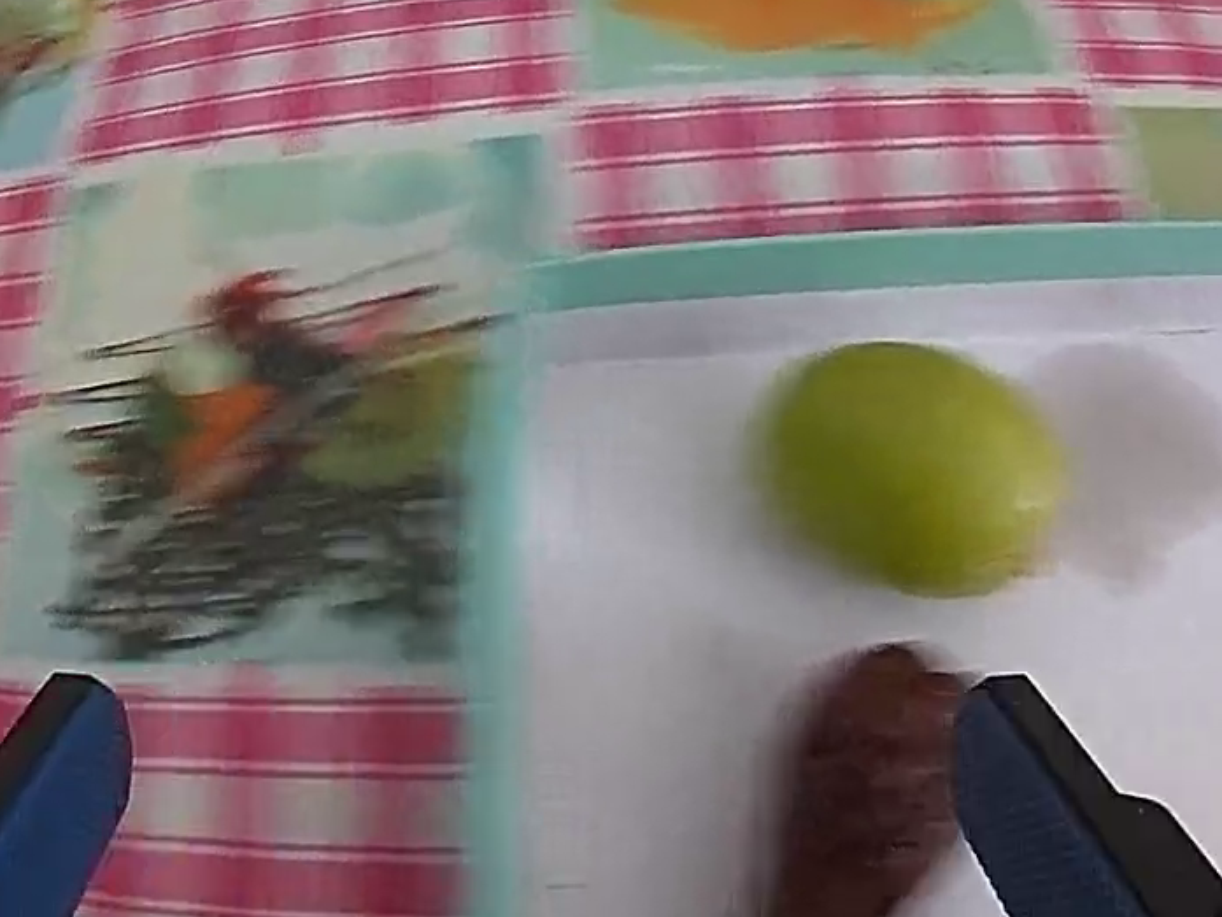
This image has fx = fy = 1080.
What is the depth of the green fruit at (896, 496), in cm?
16.9
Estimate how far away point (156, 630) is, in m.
0.192
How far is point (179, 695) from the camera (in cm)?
18.5
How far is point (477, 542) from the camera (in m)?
0.162
